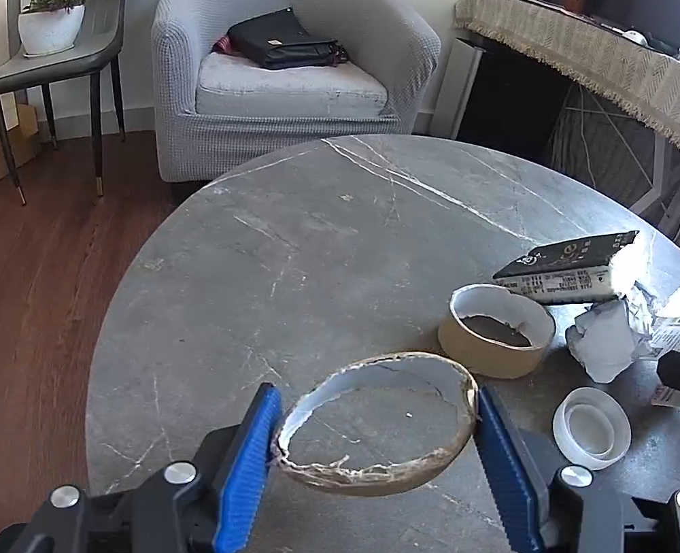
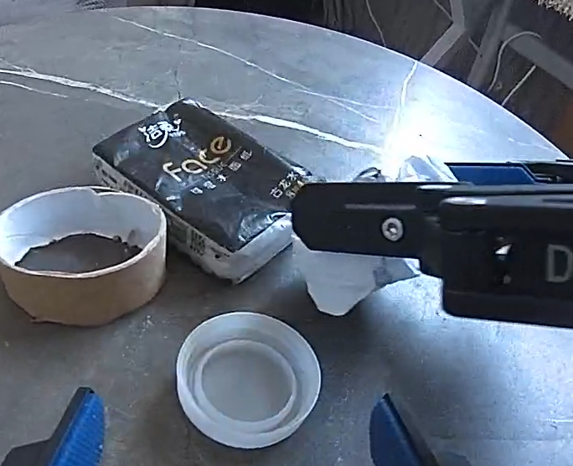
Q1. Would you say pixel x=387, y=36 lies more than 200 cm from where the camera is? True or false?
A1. False.

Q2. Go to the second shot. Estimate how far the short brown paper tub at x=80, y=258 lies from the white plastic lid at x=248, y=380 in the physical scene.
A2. 7.2 cm.

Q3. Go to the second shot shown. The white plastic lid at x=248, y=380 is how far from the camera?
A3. 14.3 cm.

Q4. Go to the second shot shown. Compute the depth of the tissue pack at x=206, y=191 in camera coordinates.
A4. 17.6 cm.

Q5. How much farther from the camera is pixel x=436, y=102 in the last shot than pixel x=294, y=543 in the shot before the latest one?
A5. 19.8 cm.

